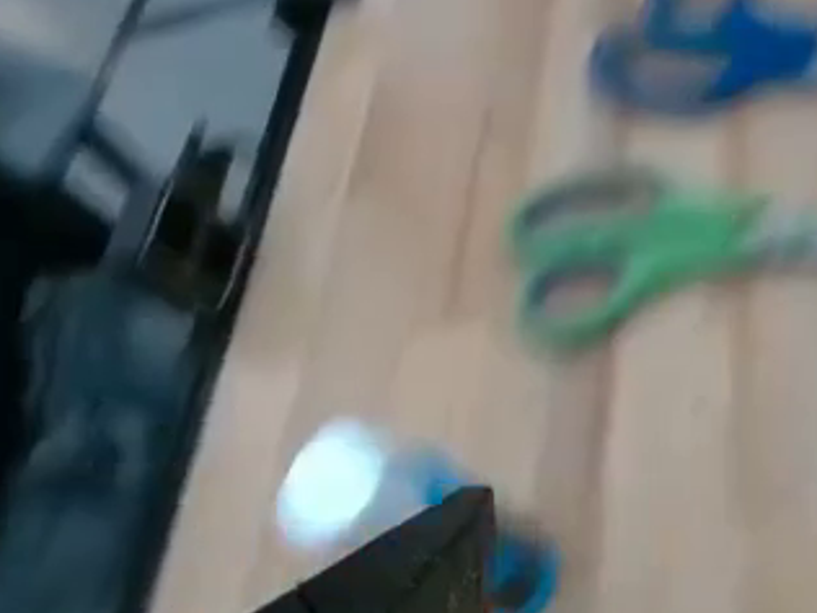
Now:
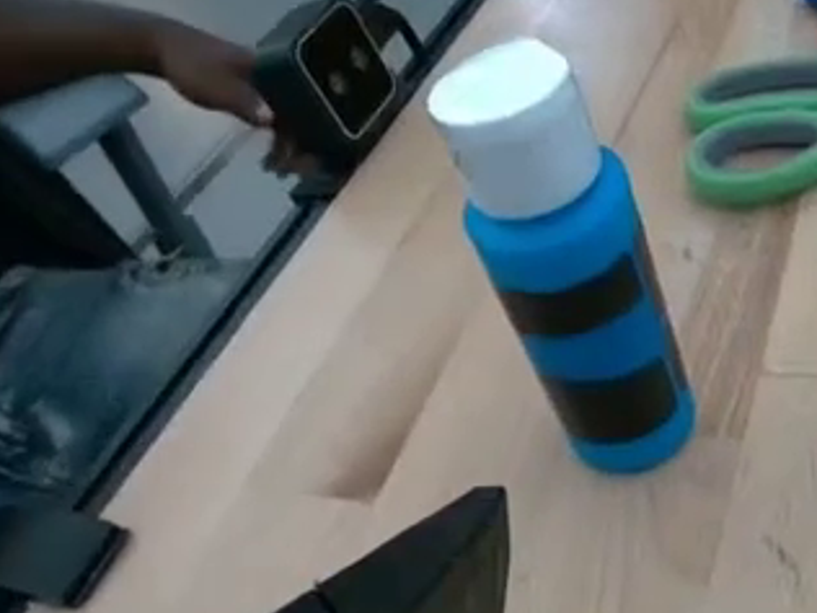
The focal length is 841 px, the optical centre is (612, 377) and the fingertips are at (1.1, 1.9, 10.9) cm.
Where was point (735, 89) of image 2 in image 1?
[547, 211]
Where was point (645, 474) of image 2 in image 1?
out of view
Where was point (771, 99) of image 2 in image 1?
[578, 230]
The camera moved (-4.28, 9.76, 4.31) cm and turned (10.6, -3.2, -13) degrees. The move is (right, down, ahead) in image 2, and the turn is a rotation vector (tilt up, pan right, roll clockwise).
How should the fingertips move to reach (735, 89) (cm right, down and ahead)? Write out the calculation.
Same point in image 1: (547, 211)
Lens distortion: small
With the camera's turn undone = (547, 211) rotated by (-10.6, 3.2, 13) degrees = (615, 363)
Disparity in y = 363 - 89 = 274 px
Pixels from centre = 363 - 377 = -14 px
Depth = (focal length * move down - pixels from centre * move ahead) / disparity = (841 * 9.76 - (-14) * 4.31) / 274 = (8208.16 - (-60.34)) / 274 = 8268.5 / 274 = 30.2 cm
Right of the camera = (x - centre x) * depth / focal length = (735 - 612) * 30.2 / 841 = 4.4 cm
Down from the camera = (y - centre y) * depth / focal length = (89 - 377) * 30.2 / 841 = -10.3 cm
Offset = (right, down, depth) - fingertips = (4.4, -10.3, 30.2) - (1.1, 1.9, 10.9) = (3.3, -12.2, 19.3) cm
If I closed now, would that point be between the fingertips? no
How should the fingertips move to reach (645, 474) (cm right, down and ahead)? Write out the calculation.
Same point in image 1: out of view, so can't triangulate
Depth by eye ≈ 21.1 cm
Right of the camera = (x - centre x) * depth / focal length = (645 - 612) * 21.1 / 841 = 0.8 cm
Down from the camera = (y - centre y) * depth / focal length = (474 - 377) * 21.1 / 841 = 2.4 cm
Offset = (right, down, depth) - fingertips = (0.8, 2.4, 21.1) - (1.1, 1.9, 10.9) = (-0.3, 0.5, 10.2) cm
If I closed now, would that point be between the fingertips? no
